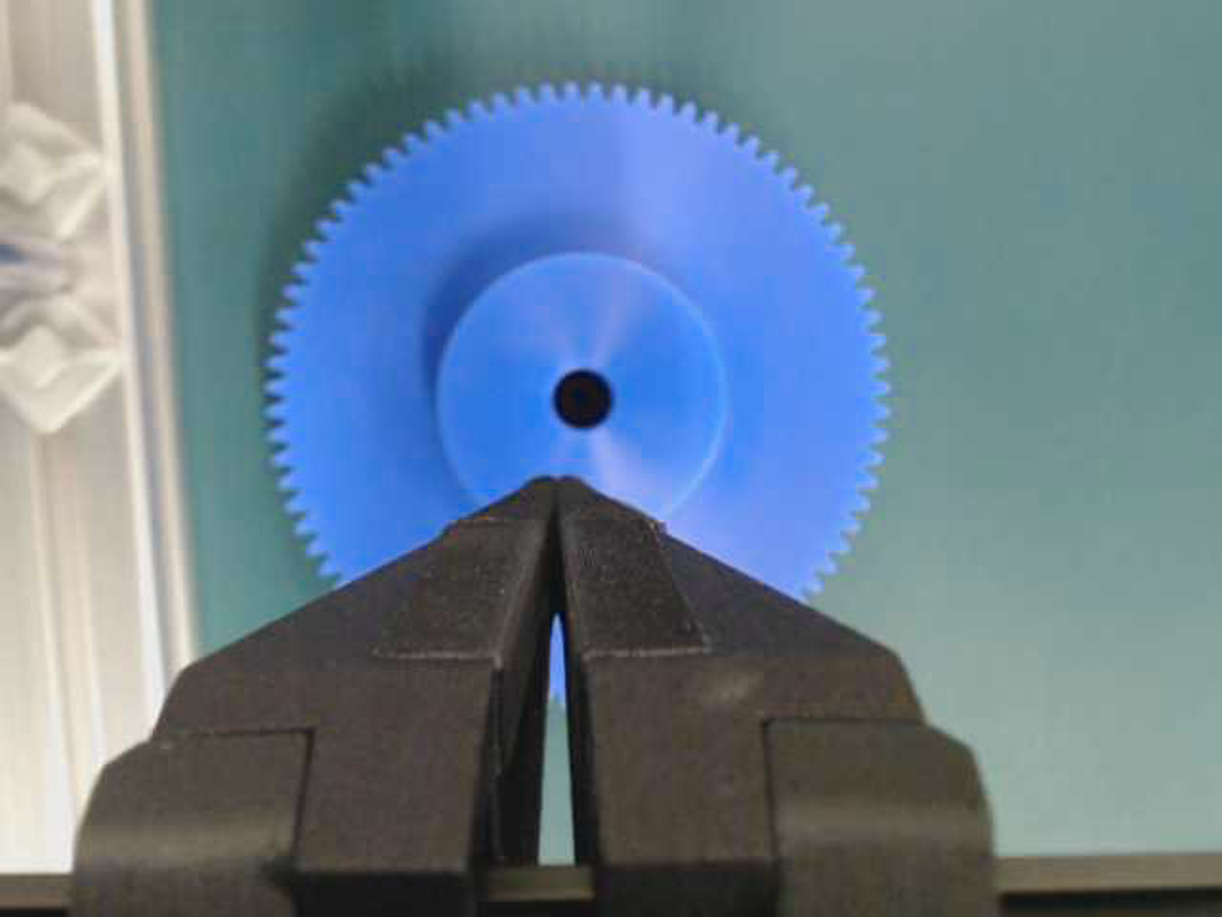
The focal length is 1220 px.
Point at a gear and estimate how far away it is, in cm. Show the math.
Pixel: (585, 287)
Edge pixels: (283, 328), (880, 343)
Apparent size = √((880 - 283)² + (343 - 328)²) = 597 px
Real size ≈ 12.0 cm
Depth = focal length · real size / apparent size = 1220 · 12.0 / 597 = 24.5 cm
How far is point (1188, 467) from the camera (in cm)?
26.3
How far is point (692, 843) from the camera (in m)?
0.084
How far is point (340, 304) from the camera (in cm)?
24.1
